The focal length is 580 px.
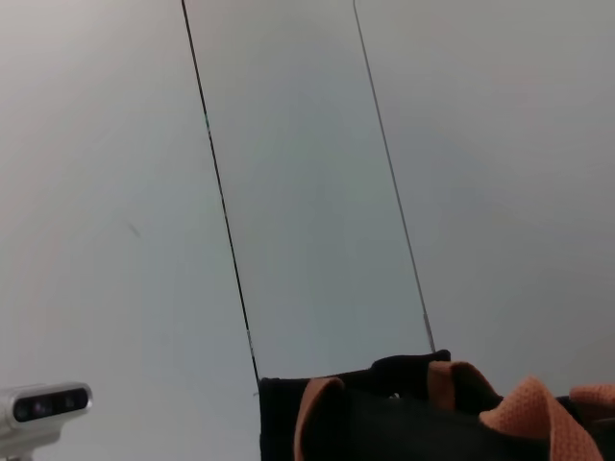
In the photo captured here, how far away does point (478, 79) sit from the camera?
1.952 ft

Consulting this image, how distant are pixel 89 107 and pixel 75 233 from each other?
199 mm

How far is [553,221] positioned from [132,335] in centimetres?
61.5

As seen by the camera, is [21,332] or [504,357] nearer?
[504,357]

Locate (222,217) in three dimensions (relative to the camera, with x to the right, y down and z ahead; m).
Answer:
(-0.154, -0.024, 0.978)

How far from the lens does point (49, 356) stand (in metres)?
0.806

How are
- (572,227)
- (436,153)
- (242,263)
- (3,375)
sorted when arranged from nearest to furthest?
(572,227), (436,153), (3,375), (242,263)

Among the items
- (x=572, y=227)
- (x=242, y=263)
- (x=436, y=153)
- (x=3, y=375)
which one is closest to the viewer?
(x=572, y=227)

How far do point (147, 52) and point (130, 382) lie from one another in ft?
1.730

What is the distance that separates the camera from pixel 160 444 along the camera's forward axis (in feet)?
2.861

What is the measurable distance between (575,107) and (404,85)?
0.199m

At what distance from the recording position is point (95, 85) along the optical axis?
906mm

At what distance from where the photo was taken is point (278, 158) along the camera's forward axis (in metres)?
0.833

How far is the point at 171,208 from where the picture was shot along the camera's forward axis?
3.070 feet

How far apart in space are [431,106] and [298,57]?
0.778 feet

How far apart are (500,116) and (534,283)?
167 millimetres

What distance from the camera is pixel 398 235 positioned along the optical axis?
675 mm

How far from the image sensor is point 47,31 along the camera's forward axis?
87.8 centimetres

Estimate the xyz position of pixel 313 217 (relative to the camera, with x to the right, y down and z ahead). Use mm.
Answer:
(0, -20, 781)

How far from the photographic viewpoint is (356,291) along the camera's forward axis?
72.7cm

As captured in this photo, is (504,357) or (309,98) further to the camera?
(309,98)

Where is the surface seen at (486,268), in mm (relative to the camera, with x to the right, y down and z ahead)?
(176, 37, 595)

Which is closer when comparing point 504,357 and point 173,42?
point 504,357
